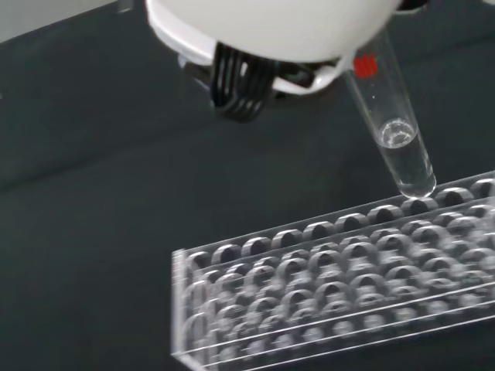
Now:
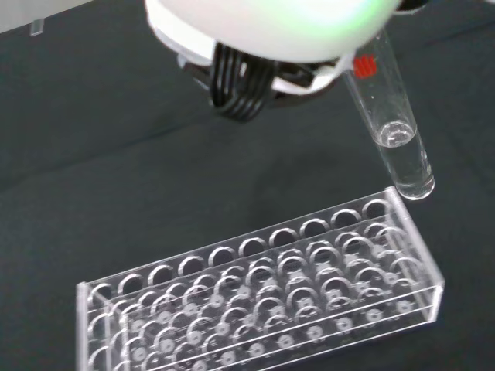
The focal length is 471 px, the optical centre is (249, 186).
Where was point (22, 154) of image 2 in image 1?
[111, 127]
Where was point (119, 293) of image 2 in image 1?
[212, 262]
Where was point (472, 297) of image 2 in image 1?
out of view
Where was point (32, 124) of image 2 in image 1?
[120, 99]
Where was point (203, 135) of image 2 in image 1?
[289, 112]
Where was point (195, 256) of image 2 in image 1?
[289, 229]
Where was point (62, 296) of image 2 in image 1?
[152, 264]
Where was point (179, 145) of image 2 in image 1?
[264, 121]
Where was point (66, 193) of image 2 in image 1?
[154, 166]
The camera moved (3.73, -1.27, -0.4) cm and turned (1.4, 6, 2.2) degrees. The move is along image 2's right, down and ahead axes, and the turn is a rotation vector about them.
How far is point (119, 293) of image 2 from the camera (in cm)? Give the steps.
In image 1: (212, 262)
Lens distortion: small
Without the rotation = (212, 262) rotated by (-1.4, -6, -2.2) degrees = (165, 277)
Disparity in x = 165 - 119 = 46 px
Pixels from centre = 165 - 249 = -84 px
Depth = (focal length × move right - pixels from centre × move ahead) / disparity = (471 × 3.73 - (-84) × (-0.4)) / 46 = (1756.83 - 33.6) / 46 = 1723.23 / 46 = 37.5 cm
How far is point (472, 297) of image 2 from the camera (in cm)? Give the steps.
In image 1: out of view, so can't triangulate
Estimated depth ≈ 36.2 cm
